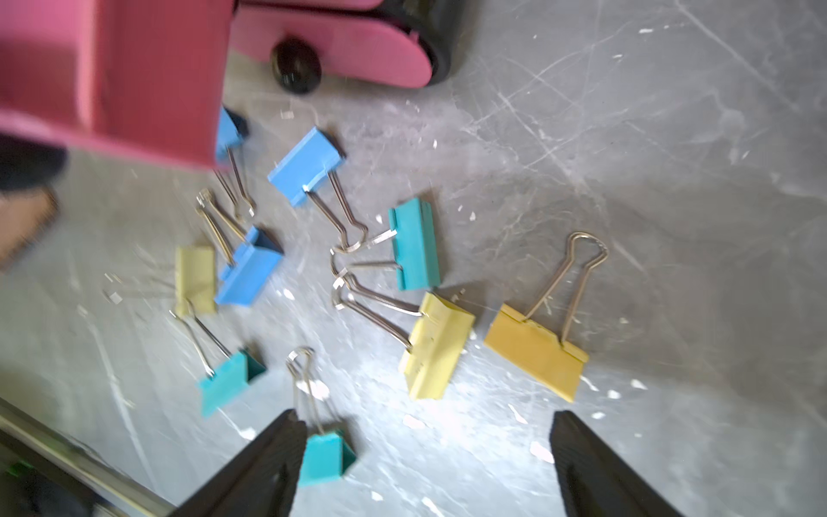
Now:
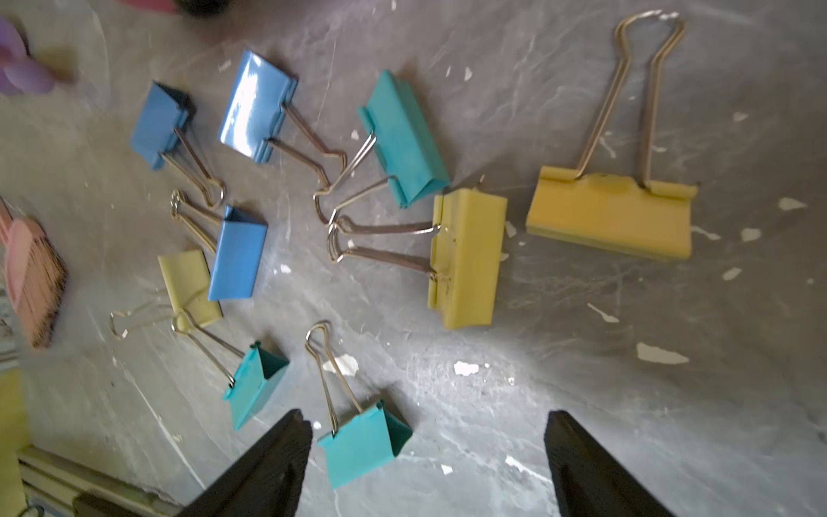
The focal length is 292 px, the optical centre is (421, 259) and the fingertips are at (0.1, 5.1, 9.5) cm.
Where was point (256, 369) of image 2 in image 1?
[240, 370]
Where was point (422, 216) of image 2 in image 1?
[413, 300]
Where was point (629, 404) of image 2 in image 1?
[517, 482]
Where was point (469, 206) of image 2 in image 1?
[448, 318]
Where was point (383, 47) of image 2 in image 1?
[419, 169]
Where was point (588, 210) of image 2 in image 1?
[524, 345]
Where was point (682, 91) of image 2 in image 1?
[597, 291]
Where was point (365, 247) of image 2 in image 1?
[362, 304]
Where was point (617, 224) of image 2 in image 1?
[537, 363]
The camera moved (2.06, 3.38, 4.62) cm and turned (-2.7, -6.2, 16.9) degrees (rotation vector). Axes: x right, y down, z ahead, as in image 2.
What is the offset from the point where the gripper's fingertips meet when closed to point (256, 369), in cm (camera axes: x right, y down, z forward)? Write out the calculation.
Match in image 1: (240, 370)
Lens distortion: small
Corrected for the turn = (240, 370) rotated by (2.7, 6.2, -16.9) degrees = (318, 389)
Parallax in x = 318 − 256 = 62 px
Pixels from centre = 318 − 421 = -103 px
Depth = (focal length × move right − pixels from centre × move ahead) ÷ parallax = (292 × 2.06 − (-103) × 4.62) ÷ 62 = (601.52 − (-475.86)) ÷ 62 = 1077.38 ÷ 62 = 17.4 cm
Right of the camera ≈ -9.9 cm
Down from the camera ≈ 6.1 cm
From the fingertips = (right, down, depth) − fingertips = (-9.9, 6.1, 17.4) − (0.1, 5.1, 9.5) = (-10.0, 1.0, 7.9) cm
Between the fingers? no
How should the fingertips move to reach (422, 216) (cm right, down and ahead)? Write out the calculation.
Match in image 1: (413, 300)
Lens distortion: small, but non-square pixels can throw off triangulation
Depth ≈ 14.7 cm
Right of the camera ≈ 0.1 cm
Down from the camera ≈ -2.0 cm
From the fingertips = (right, down, depth) − fingertips = (0.1, -2.0, 14.7) − (0.1, 5.1, 9.5) = (0.0, -7.1, 5.2) cm
Between the fingers? no
